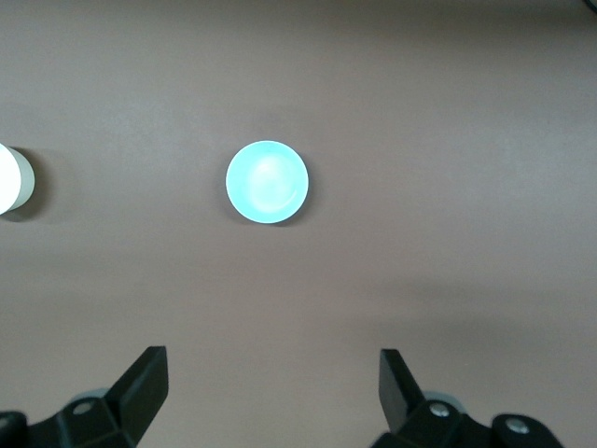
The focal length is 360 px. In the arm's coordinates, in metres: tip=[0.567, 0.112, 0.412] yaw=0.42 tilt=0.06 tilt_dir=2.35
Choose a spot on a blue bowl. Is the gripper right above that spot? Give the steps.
Blue bowl: at (268, 181)
Going straight down, the gripper lands at: (297, 247)
Offset right in the picture ~ -0.043 m
Offset up in the picture ~ 0.103 m
Picture right, in the arm's axes = (cos(yaw), sin(yaw)) = (cos(0.42), sin(0.42)) = (0.913, 0.408)
Picture up, in the arm's axes = (-sin(yaw), cos(yaw)) = (-0.408, 0.913)
Move = offset right * picture right + offset up * picture up = -0.043 * (0.913, 0.408) + 0.103 * (-0.408, 0.913) = (-0.081, 0.076) m
New position = tip + move = (0.567, 0.112) + (-0.081, 0.076) = (0.486, 0.188) m
Distance to move = sqrt((-0.081)**2 + 0.076**2) = 0.111 m
Lined up (within 0.02 m)? 0.111 >= 0.02, so no
